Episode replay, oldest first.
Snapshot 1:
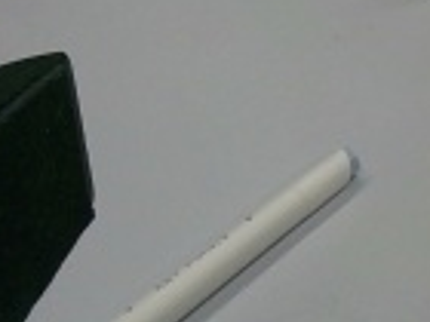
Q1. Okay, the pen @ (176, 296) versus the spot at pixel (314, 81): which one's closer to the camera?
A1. The pen @ (176, 296)

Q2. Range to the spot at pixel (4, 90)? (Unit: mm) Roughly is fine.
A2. 87 millimetres

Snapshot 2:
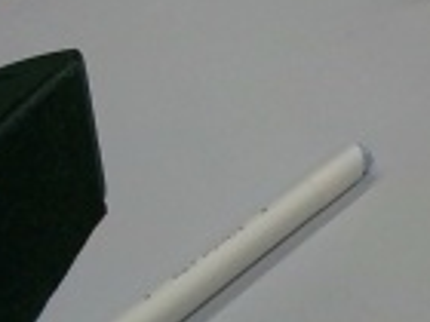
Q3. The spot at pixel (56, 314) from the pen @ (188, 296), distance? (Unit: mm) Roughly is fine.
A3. 48 millimetres

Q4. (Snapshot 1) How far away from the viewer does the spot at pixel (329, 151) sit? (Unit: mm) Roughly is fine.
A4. 269 millimetres

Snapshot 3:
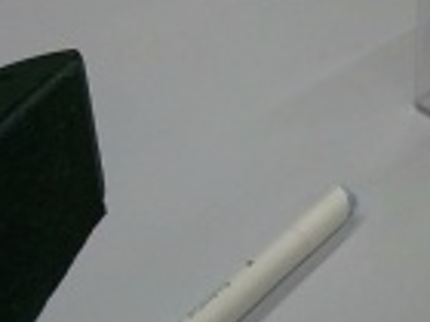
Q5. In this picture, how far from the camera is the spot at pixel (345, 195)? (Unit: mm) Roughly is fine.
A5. 246 millimetres

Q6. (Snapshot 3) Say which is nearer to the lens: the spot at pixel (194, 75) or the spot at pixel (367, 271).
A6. The spot at pixel (367, 271)

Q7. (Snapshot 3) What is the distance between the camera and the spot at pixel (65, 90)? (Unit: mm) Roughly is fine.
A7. 87 millimetres

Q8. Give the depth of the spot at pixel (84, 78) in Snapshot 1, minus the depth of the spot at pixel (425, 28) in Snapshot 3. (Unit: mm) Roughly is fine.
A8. 95 millimetres

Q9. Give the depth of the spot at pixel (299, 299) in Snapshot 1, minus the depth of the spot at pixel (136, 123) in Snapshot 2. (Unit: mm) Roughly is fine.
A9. -97 millimetres

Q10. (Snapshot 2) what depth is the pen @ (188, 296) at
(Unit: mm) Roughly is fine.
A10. 221 millimetres

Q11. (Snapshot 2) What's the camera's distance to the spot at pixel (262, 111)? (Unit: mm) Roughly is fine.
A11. 302 millimetres

